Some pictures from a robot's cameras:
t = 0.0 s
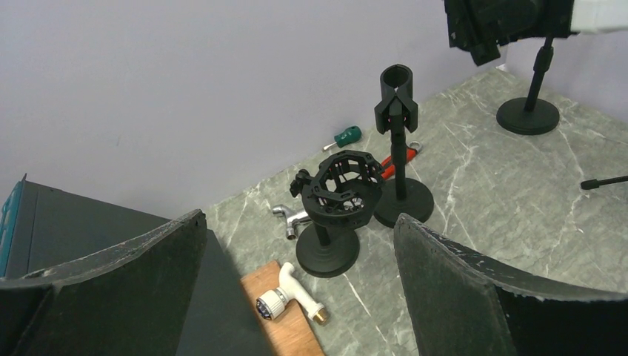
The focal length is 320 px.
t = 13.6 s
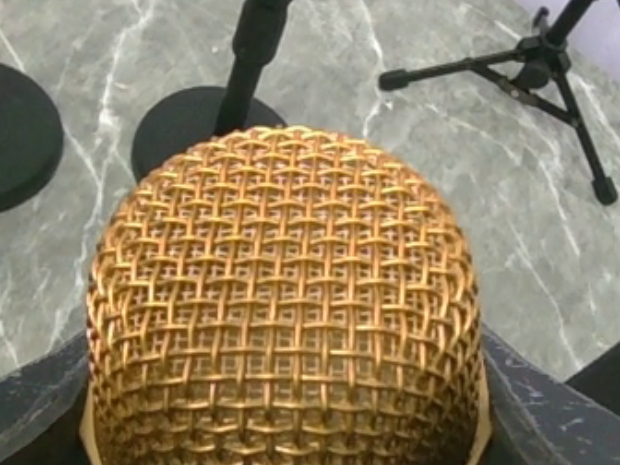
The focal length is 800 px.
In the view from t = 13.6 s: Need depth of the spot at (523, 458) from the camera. 0.084 m.
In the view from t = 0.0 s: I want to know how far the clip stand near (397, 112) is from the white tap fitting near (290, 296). 0.307 m.
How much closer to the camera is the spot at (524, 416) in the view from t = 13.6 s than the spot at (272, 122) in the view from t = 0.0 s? 0.553 m.
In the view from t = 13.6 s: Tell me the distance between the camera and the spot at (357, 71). 0.605 m.
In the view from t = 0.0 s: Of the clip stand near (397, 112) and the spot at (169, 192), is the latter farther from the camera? Yes.
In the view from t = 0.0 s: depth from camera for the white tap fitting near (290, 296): 0.481 m.
